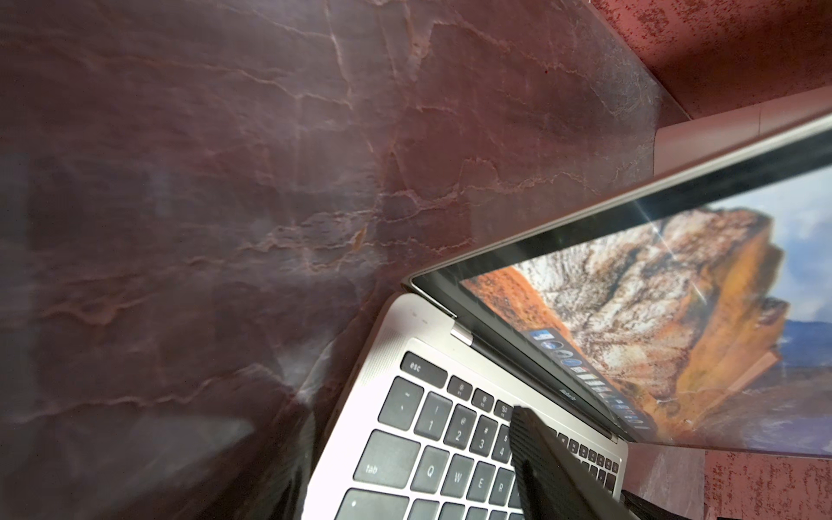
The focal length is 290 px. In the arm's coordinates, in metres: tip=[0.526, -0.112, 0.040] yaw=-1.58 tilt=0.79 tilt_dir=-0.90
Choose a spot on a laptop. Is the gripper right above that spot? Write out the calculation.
Laptop: at (391, 342)
Where the gripper would land: (385, 403)
Offset right in the picture ≈ 0.003 m
Offset up in the picture ≈ 0.021 m
Picture right, in the arm's axes = (cos(yaw), sin(yaw)) = (cos(-1.58), sin(-1.58)) = (-0.009, -1.000)
Picture up, in the arm's axes = (-sin(yaw), cos(yaw)) = (1.000, -0.009)
Move = offset right × picture right + offset up × picture up = 0.003 × (-0.009, -1.000) + 0.021 × (1.000, -0.009) = (0.021, -0.003) m
Goal = tip + move = (0.526, -0.112) + (0.021, -0.003) = (0.547, -0.115) m
Length of the move = √(0.021² + (-0.003)²) = 0.021 m
Lined up (within 0.02 m)? 0.021 ≥ 0.02, so no
